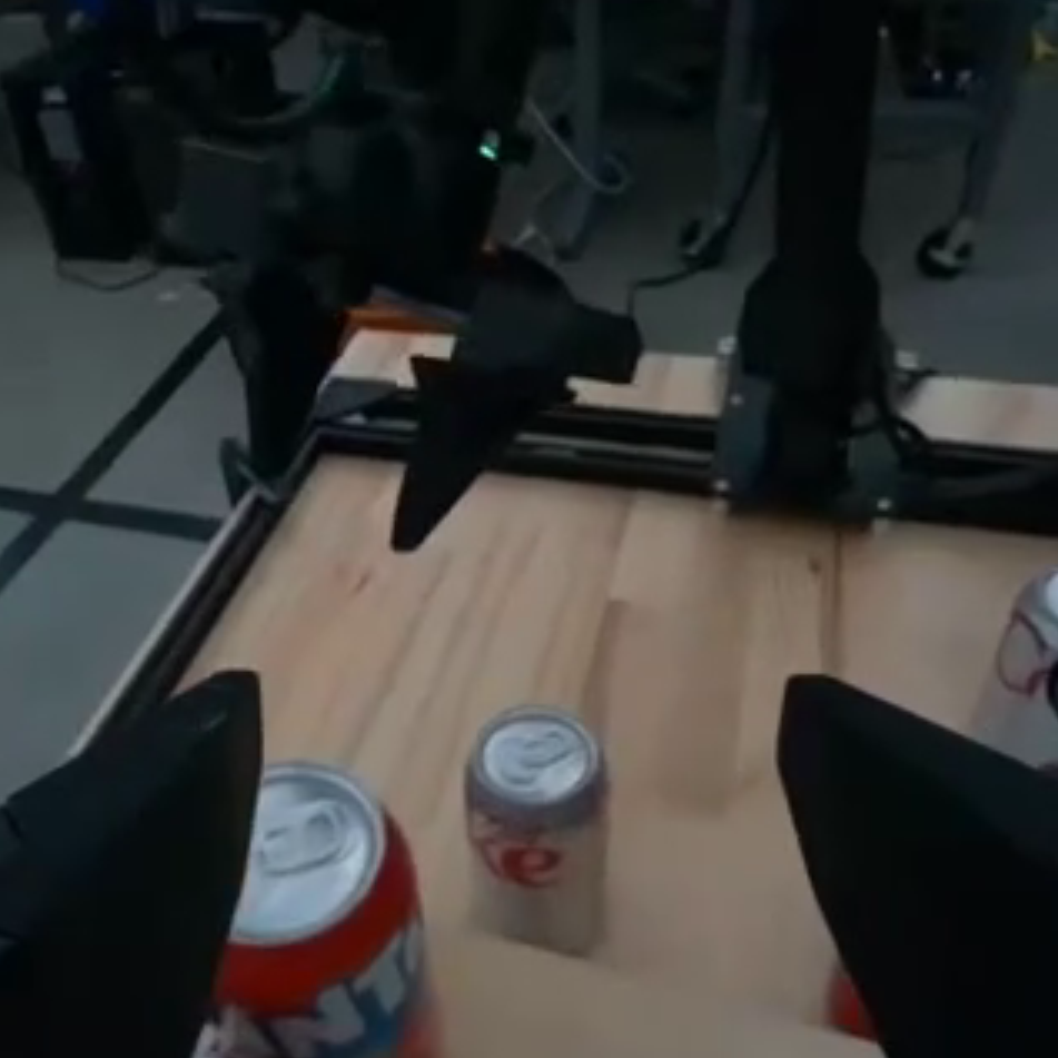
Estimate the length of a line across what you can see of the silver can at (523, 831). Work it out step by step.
Physical span ≈ 5.9 cm
Edge pixels: (468, 831), (605, 831)
Span in the image = 605 − 468 = 137 px
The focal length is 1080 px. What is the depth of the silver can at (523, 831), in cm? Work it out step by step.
Distance = focal length × physical span ÷ span in the image = 1080 × 5.9 ÷ 137 = 46.5 cm
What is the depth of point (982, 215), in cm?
278.1
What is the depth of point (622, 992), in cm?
35.9
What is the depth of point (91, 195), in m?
2.92
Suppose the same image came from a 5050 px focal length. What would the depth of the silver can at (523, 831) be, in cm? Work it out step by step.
Distance = focal length × physical span ÷ span in the image = 5050 × 5.9 ÷ 137 = 217.5 cm
